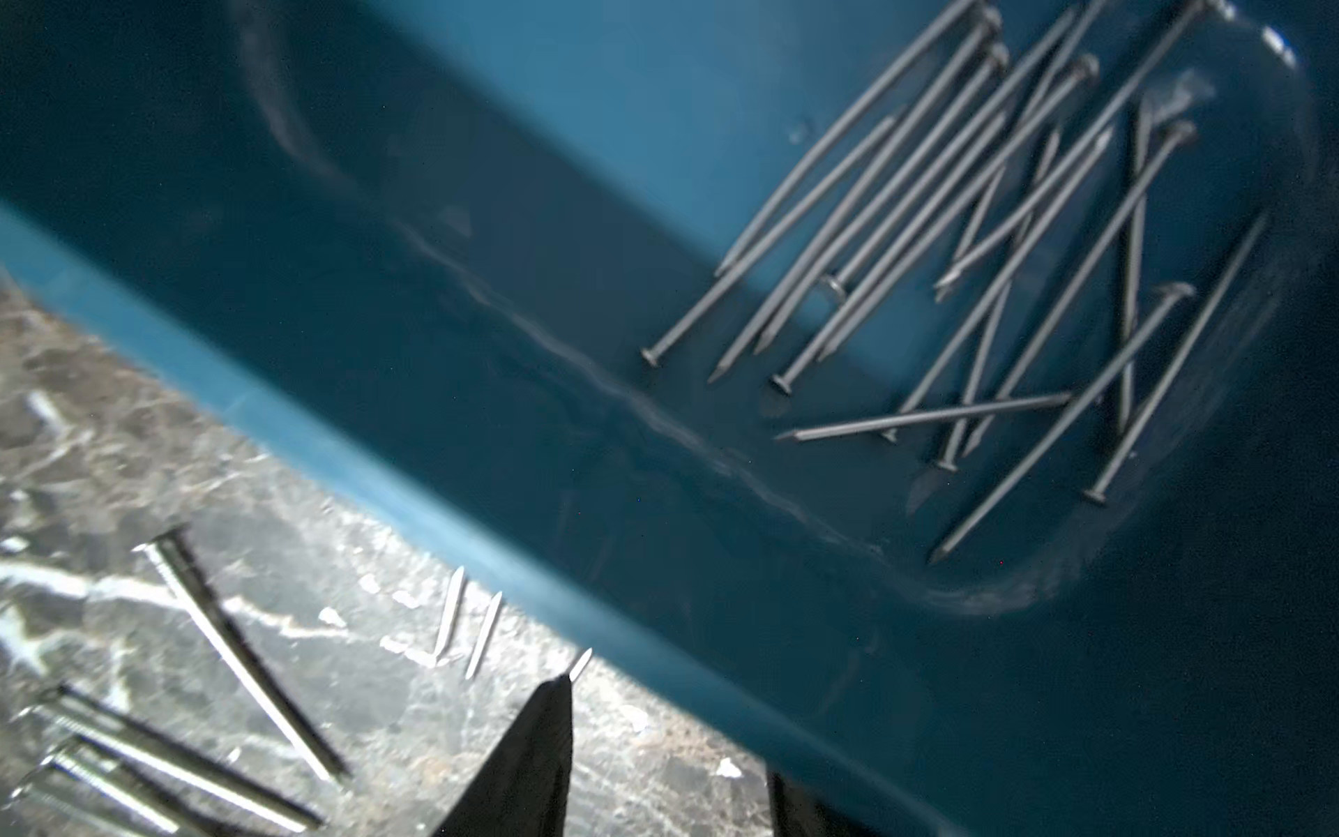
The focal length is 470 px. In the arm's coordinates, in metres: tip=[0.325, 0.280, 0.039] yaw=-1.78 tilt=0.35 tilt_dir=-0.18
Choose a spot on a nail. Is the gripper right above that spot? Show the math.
Nail: pixel (1174, 291)
Spot straight below the gripper: (666, 633)
Offset right in the picture ~ 0.115 m
Offset up in the picture ~ 0.080 m
Picture right, in the arm's axes = (cos(yaw), sin(yaw)) = (cos(-1.78), sin(-1.78)) = (-0.208, -0.978)
Picture up, in the arm's axes = (-sin(yaw), cos(yaw)) = (0.978, -0.208)
Move = offset right * picture right + offset up * picture up = 0.115 * (-0.208, -0.978) + 0.080 * (0.978, -0.208) = (0.054, -0.129) m
Target = tip + move = (0.325, 0.280) + (0.054, -0.129) = (0.379, 0.151) m
Distance to move = sqrt(0.054**2 + (-0.129)**2) = 0.140 m
Lined up (within 0.02 m)? 0.140 >= 0.02, so no
